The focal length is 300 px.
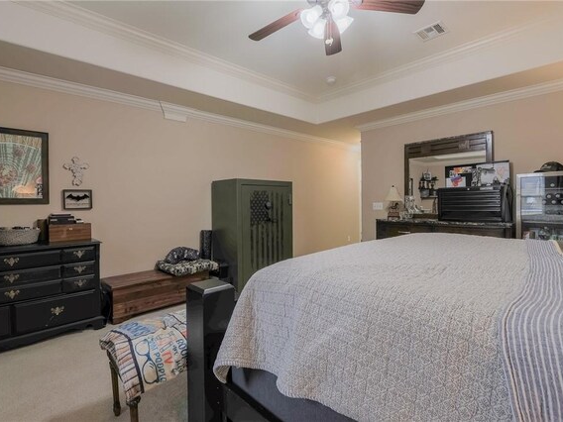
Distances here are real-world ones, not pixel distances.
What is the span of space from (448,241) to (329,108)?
311 centimetres

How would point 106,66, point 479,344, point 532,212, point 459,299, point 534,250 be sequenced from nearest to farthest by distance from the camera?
point 479,344
point 459,299
point 534,250
point 106,66
point 532,212

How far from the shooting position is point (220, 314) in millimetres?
1332

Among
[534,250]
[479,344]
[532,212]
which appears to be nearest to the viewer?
[479,344]

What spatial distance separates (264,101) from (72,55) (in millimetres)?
2119

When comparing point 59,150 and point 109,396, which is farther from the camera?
point 59,150

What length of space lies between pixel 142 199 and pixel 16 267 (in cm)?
139

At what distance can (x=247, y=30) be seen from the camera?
9.18ft

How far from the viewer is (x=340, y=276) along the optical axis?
1050 mm

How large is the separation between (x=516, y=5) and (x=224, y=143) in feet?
11.0

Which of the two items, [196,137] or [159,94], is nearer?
[159,94]

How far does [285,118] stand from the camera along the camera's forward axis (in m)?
4.30

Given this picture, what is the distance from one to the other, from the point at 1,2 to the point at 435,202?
4829 millimetres

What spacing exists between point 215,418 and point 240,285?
240cm

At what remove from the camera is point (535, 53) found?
9.50ft

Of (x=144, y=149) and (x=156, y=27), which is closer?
(x=156, y=27)

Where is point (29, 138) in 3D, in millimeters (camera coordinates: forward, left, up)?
(2766, 2376, 686)

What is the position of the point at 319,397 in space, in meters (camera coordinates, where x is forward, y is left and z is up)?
(0.93, -0.12, -0.57)

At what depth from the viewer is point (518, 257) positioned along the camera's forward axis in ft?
4.64

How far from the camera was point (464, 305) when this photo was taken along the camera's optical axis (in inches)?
31.0

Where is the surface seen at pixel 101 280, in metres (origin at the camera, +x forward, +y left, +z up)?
(3.06, 1.86, -0.72)

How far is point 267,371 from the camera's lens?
115 centimetres

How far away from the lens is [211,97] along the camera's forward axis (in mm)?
3463
